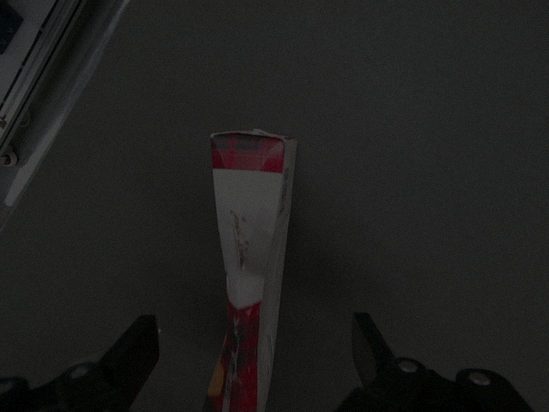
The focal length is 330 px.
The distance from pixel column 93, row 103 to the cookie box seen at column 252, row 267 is 22.2cm.
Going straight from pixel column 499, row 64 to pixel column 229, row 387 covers 28.5cm.
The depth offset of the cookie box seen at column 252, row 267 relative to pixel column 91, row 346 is -15.7cm.
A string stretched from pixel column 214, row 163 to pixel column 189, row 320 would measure 19.3cm.
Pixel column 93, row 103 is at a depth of 29.0cm.
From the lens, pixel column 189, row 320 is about 31.6cm away.
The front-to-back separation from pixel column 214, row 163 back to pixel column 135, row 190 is 11.8cm.
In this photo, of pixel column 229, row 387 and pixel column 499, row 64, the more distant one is pixel column 499, row 64.
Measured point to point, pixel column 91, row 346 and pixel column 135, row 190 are 17.4cm apart.
